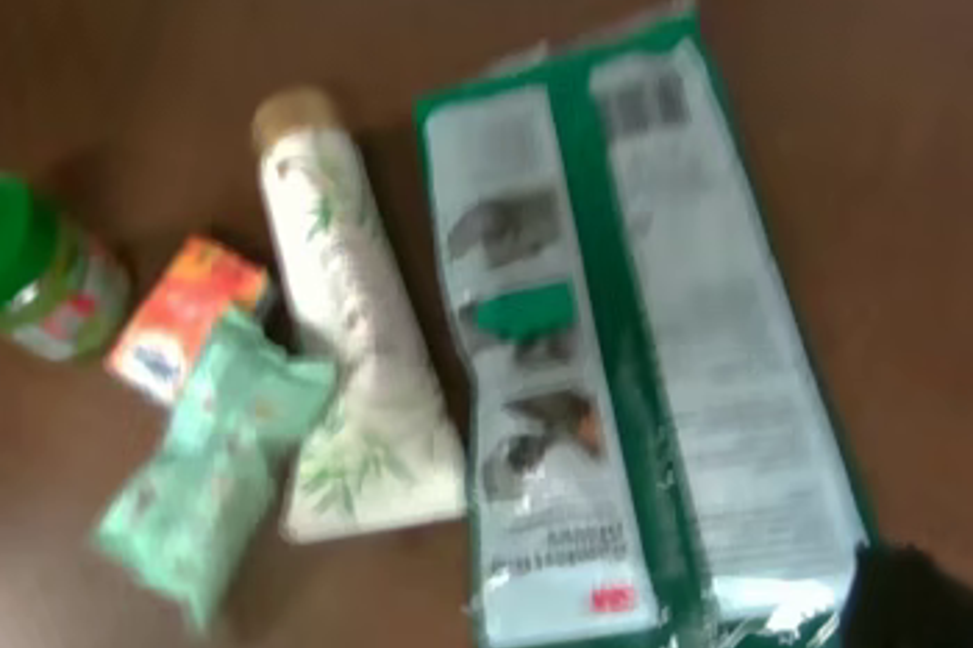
1. If this photo were rotated 90 degrees counterclockwise, would the green packet at pixel <671, 521> end up below or above the green jar?
Options: above | below
above
2. Starting at the middle of the photo, does the path to the green jar head away from or towards the right border?
Options: towards | away from
away from
3. Which side of the frame, left or right, holds the green packet at pixel <671, 521>?
Options: right | left
right
